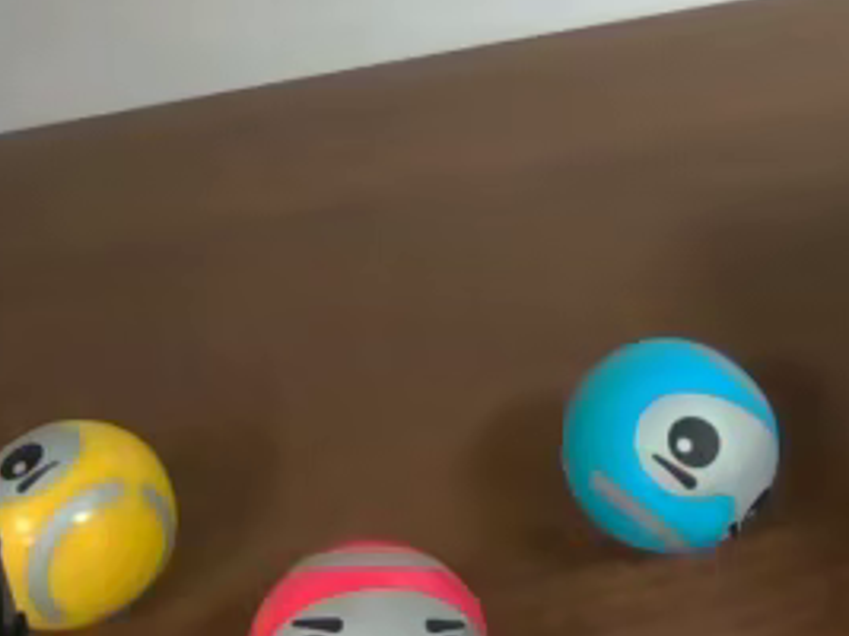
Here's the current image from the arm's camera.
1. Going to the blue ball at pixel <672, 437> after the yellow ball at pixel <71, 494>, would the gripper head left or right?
right
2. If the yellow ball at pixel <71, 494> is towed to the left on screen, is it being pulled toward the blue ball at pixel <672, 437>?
no
